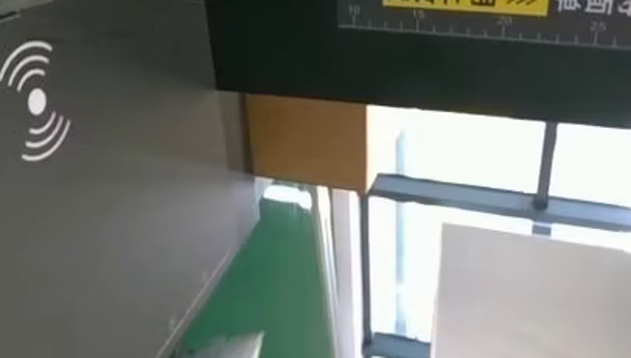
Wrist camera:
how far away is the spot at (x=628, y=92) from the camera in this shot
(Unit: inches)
12.2
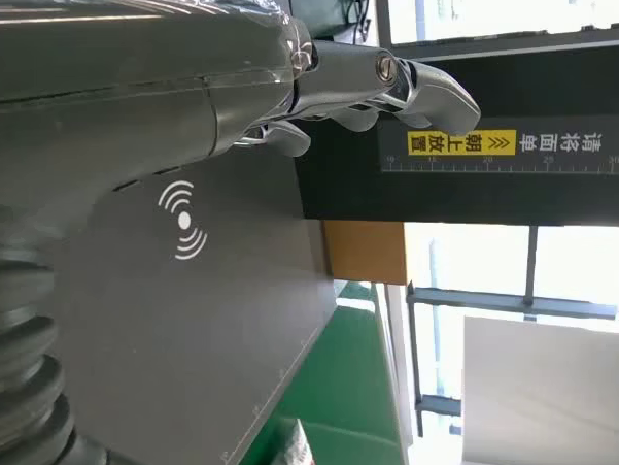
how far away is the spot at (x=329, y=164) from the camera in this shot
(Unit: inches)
14.6
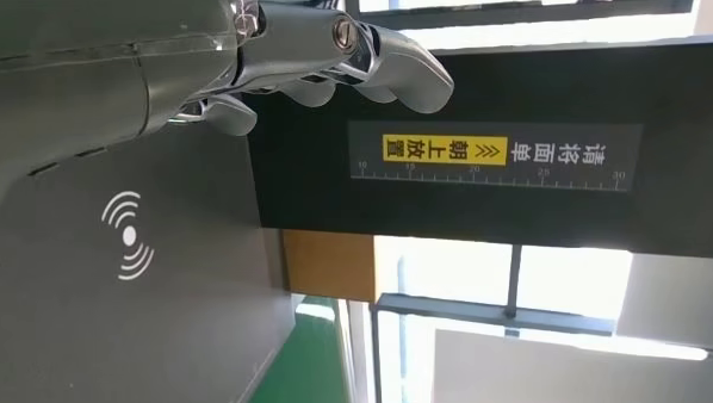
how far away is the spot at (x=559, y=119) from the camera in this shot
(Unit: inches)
12.2
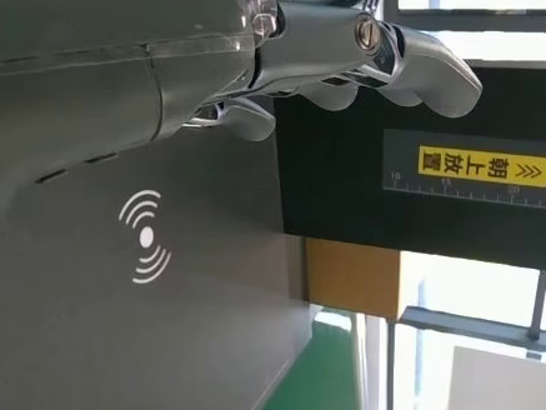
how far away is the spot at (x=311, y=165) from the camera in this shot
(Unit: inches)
14.7
